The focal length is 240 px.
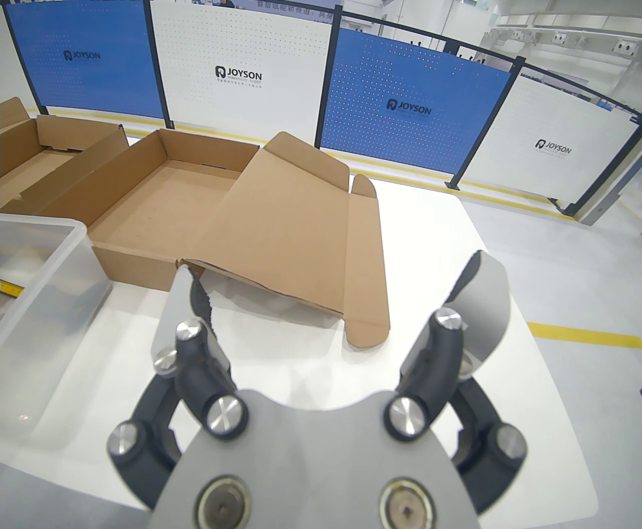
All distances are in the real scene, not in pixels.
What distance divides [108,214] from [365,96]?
7.305ft

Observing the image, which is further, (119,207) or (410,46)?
(410,46)

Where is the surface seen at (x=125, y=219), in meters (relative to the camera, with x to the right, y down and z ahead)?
(-0.317, -0.059, 0.375)

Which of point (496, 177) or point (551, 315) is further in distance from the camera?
point (496, 177)

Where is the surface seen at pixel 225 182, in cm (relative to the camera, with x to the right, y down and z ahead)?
(-19.3, -14.8, 48.3)

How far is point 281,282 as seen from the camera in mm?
286

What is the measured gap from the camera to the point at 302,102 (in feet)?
6.898

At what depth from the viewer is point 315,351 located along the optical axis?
285 millimetres

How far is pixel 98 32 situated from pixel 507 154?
3.777 meters

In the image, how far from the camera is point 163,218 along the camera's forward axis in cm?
39.1

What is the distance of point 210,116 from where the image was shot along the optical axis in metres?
2.238

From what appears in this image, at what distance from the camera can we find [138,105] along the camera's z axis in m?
2.179

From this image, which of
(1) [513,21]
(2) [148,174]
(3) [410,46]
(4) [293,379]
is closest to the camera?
(4) [293,379]

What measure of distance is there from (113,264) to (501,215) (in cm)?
274.0

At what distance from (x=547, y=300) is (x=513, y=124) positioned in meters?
1.545

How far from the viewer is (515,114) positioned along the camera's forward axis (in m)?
1.954

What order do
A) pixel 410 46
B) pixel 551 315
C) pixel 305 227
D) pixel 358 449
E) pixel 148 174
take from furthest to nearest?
pixel 410 46, pixel 551 315, pixel 148 174, pixel 305 227, pixel 358 449

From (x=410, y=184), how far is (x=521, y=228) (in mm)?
1054

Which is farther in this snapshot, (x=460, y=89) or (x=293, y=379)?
(x=460, y=89)

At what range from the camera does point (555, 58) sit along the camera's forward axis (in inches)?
84.65

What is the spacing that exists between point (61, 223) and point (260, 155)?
31.5cm

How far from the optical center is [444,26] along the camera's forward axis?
2176 millimetres

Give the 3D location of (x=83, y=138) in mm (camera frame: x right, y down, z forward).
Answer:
(-495, -245, 460)
